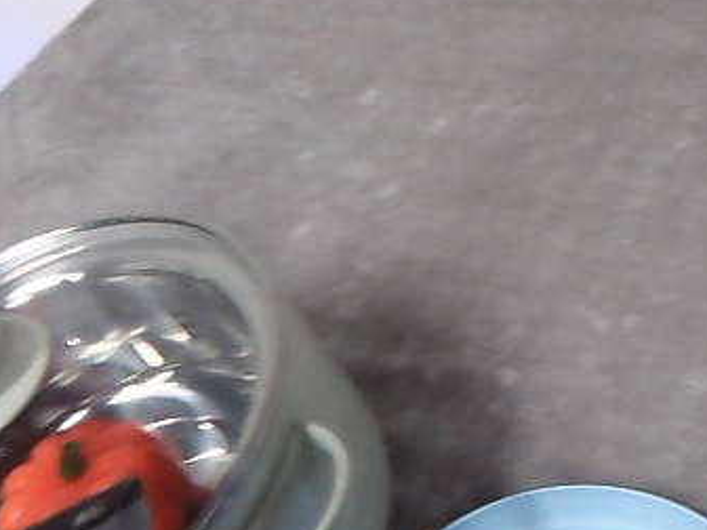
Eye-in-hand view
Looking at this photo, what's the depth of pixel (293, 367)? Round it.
about 39 cm
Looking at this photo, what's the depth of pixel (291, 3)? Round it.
about 89 cm
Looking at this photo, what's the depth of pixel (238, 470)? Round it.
about 35 cm
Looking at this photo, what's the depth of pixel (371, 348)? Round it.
about 55 cm
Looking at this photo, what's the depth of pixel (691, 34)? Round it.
about 63 cm
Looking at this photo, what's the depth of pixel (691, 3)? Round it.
about 66 cm
